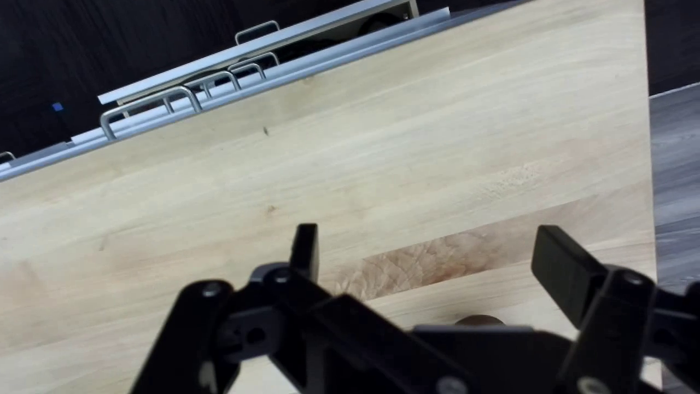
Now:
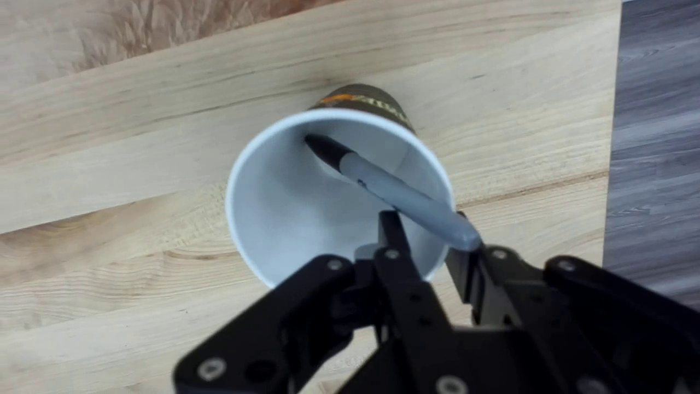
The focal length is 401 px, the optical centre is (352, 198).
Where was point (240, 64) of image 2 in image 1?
[400, 310]
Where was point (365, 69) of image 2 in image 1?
[482, 308]
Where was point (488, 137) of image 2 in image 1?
hidden
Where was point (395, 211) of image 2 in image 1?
moved
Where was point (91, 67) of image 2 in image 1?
hidden
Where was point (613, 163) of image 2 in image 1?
[663, 237]
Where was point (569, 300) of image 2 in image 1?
on the gripper
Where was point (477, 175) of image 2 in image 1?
hidden
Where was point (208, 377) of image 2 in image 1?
on the gripper
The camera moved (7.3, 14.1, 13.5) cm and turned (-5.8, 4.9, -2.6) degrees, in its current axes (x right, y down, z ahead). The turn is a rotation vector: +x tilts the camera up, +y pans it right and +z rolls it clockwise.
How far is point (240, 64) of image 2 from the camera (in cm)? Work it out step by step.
Same point in image 1: (400, 310)
Lens distortion: small
With the camera's turn undone = (400, 310) rotated by (5.8, -4.9, 2.6) degrees = (361, 268)
Parallax in y = 268 - 64 = 204 px
Pixels from centre = 268 - 198 = 70 px
Depth = (focal length · move down - pixels from centre · move ahead) / parallax = (401 · 14.1 - 70 · 13.5) / 204 = (5654.1 - 945) / 204 = 4709.1 / 204 = 23.1 cm
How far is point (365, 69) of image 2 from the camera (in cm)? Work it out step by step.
Same point in image 1: (482, 308)
Lens distortion: small
With the camera's turn undone = (482, 308) rotated by (5.8, -4.9, 2.6) degrees = (439, 268)
Parallax in y = 268 - 69 = 199 px
Pixels from centre = 268 - 198 = 70 px
Depth = (focal length · move down - pixels from centre · move ahead) / parallax = (401 · 14.1 - 70 · 13.5) / 199 = (5654.1 - 945) / 199 = 4709.1 / 199 = 23.7 cm
